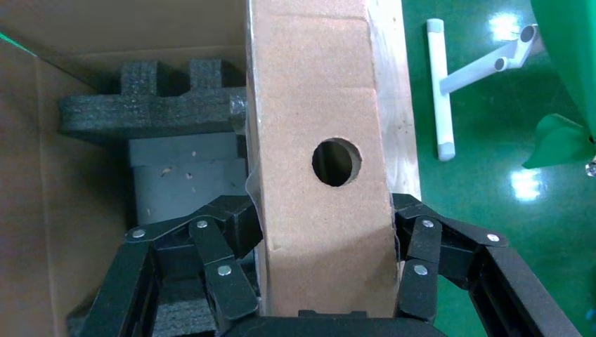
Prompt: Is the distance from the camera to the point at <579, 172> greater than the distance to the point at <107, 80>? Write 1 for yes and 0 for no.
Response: 1

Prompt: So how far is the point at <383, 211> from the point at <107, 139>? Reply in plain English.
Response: The point at <383, 211> and the point at <107, 139> are 40.5cm apart.

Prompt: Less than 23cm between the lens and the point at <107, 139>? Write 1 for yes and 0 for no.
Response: 0

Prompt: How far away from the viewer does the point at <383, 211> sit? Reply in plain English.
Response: The photo places the point at <383, 211> at a depth of 11.9cm.

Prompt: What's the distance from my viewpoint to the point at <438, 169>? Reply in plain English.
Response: The distance between the camera and the point at <438, 169> comes out to 121.5cm.

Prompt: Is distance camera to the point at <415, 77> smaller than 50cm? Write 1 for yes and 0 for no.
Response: 0

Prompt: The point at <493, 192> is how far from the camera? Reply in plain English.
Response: The estimated depth of the point at <493, 192> from the camera is 125.6cm.

